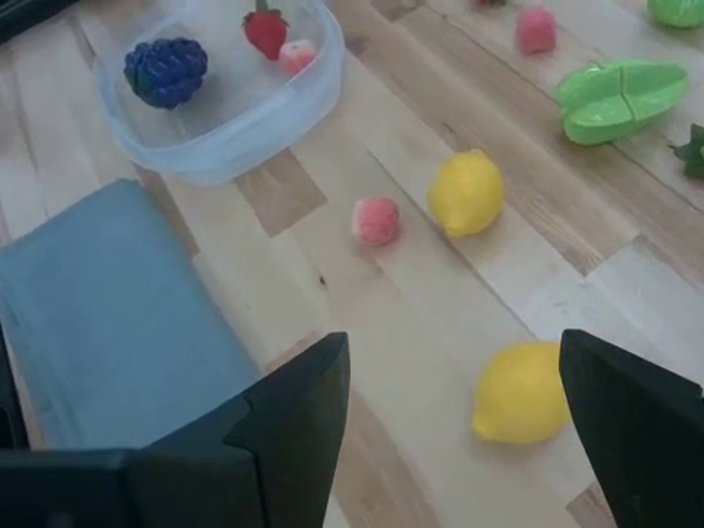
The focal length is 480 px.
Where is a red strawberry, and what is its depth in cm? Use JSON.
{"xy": [266, 30], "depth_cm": 36.7}
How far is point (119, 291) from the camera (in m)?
0.300
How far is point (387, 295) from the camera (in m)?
0.283
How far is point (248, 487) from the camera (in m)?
0.056
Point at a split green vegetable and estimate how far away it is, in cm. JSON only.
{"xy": [619, 100], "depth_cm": 27.6}
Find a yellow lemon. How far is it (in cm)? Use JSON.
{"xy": [522, 389], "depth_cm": 21.2}
